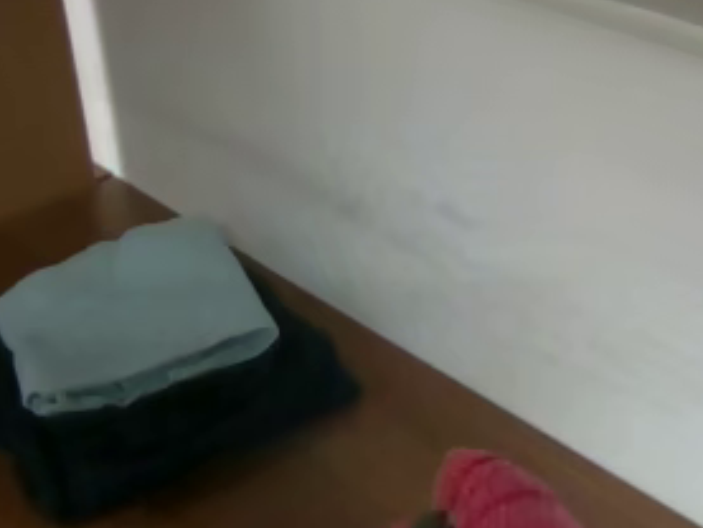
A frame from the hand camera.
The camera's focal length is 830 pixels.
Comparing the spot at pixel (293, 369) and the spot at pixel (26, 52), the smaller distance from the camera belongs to the spot at pixel (293, 369).
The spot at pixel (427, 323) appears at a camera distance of 763 mm.
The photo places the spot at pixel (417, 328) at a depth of 774 mm.
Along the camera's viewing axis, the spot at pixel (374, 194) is 739 mm out.
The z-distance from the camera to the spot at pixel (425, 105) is 650 mm.
